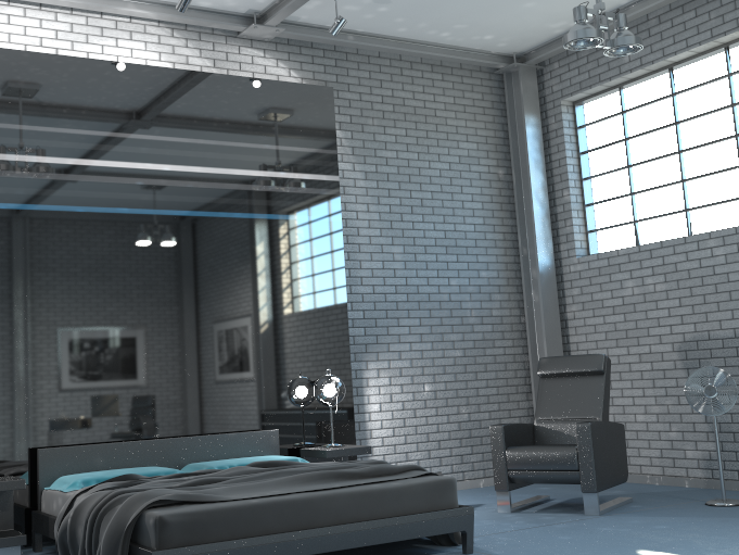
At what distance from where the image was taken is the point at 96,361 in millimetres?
6788

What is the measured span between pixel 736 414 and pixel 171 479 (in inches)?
175

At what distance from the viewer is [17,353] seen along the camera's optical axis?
21.3 feet

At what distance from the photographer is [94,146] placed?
6.98m

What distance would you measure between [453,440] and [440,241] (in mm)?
1776

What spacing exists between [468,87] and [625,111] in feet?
4.81

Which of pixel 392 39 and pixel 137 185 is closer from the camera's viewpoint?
pixel 137 185

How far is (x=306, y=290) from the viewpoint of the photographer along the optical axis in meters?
7.82

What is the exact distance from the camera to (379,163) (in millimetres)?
8565

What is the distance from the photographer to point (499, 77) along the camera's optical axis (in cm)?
949

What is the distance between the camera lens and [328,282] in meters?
7.94

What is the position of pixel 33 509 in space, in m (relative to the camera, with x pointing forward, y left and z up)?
(6.43, 2.28, -1.58)

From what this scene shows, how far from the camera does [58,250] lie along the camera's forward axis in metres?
6.73

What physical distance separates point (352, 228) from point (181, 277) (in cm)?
173

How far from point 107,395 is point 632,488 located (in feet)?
14.2

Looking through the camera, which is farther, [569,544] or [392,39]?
[392,39]

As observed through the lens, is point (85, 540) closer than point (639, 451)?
Yes

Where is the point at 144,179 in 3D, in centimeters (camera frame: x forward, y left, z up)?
(716, 170, 74)

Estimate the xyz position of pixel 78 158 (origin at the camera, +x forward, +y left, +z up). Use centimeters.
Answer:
(690, 213, 87)

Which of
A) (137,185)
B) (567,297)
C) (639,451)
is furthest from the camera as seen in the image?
(567,297)

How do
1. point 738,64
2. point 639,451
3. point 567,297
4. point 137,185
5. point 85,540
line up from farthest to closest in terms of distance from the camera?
point 567,297 → point 639,451 → point 738,64 → point 137,185 → point 85,540

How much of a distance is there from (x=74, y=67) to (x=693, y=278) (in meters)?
5.14

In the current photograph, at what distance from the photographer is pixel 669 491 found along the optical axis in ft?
25.6
